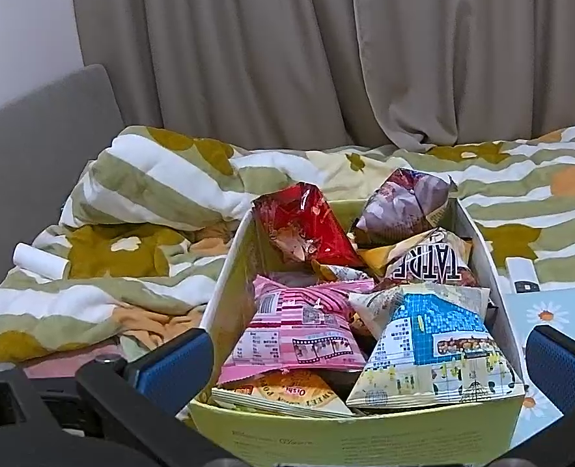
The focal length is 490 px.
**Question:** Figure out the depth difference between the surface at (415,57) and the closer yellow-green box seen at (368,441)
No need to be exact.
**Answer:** 1.00 m

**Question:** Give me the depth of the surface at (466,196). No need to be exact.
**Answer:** 1.08 m

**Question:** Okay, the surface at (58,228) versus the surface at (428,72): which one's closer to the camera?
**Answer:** The surface at (58,228)

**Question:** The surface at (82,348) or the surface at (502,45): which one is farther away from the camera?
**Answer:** The surface at (502,45)

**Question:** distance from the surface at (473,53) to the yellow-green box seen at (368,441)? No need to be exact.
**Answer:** 1.23 m

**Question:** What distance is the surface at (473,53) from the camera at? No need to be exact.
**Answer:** 1.22 m

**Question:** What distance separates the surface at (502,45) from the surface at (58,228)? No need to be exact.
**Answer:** 1.27 m

